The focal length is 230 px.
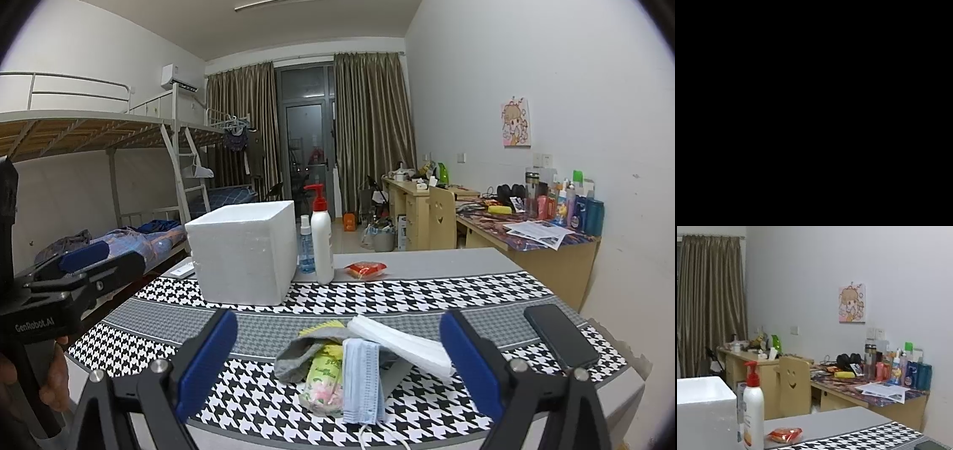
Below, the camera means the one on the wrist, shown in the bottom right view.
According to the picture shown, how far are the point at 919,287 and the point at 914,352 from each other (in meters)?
0.411

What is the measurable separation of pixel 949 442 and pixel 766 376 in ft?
5.064

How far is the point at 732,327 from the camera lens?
3.861 meters

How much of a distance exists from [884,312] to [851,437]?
1.185 meters

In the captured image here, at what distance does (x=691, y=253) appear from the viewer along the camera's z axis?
3.432 meters

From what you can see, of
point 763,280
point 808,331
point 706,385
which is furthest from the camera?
point 763,280

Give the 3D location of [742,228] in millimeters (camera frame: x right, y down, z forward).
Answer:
(-1236, -2190, 3978)

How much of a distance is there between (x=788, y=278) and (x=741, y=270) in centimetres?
167.7

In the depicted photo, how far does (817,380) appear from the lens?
4.162 feet

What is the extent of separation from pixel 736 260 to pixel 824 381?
3437 millimetres

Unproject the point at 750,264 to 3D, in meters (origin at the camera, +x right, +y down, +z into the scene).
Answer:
(-1.053, -1.331, 3.824)

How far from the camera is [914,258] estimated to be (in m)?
1.368

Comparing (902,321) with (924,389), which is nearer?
(924,389)

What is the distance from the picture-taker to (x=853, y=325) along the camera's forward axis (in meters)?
1.851

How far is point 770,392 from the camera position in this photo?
6.583 feet

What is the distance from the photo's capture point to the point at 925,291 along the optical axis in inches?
51.80

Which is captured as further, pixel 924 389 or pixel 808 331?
pixel 808 331

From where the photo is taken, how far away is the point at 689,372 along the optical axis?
133.95 inches

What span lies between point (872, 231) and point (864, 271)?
0.337m

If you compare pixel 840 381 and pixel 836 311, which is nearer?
pixel 840 381

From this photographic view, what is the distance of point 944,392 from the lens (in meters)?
1.182

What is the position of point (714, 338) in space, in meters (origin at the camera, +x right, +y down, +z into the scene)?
(-1.682, -0.037, 3.687)

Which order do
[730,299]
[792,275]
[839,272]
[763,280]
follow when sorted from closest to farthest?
[839,272]
[792,275]
[763,280]
[730,299]
